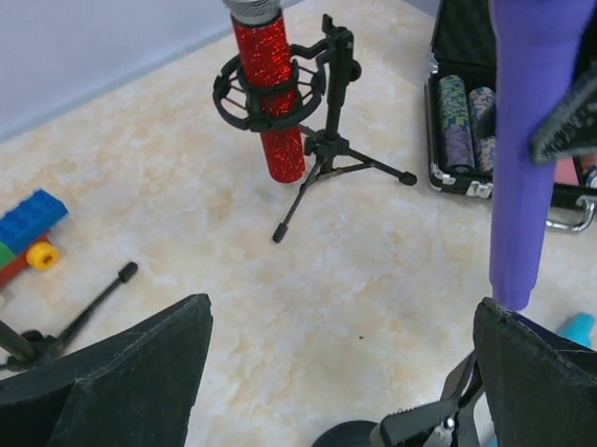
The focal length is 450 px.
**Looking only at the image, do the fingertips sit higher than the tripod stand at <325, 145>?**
no

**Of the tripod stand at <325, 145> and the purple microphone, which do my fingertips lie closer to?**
the purple microphone

